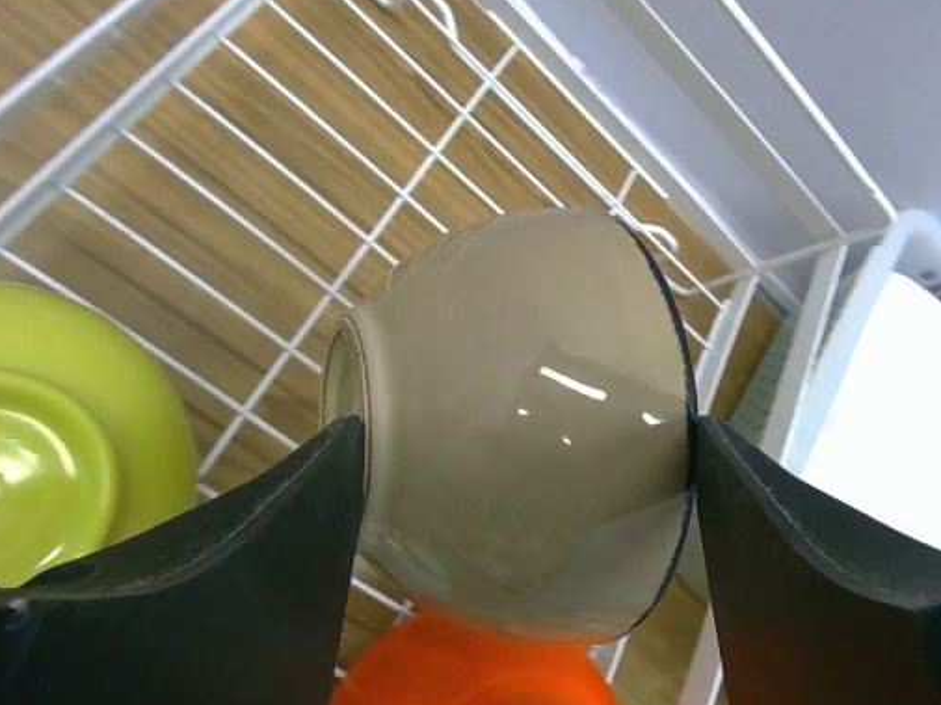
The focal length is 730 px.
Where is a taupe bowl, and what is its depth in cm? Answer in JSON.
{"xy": [516, 371], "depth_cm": 14.2}
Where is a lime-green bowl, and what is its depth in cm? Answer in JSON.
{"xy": [79, 451], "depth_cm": 15.7}
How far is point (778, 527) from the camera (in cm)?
8.9
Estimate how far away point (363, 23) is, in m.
0.347
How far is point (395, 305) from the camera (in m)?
0.153
